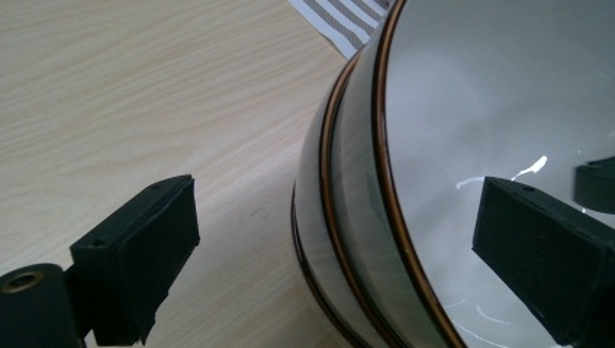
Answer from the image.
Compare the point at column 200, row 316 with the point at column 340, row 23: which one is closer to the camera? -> The point at column 200, row 316
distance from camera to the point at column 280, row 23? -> Approximately 274 mm
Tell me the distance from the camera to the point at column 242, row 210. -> Approximately 178 mm
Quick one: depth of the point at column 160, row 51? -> Approximately 237 mm
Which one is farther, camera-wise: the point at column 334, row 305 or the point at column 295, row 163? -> The point at column 295, row 163
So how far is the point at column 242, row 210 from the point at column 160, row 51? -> Approximately 149 mm
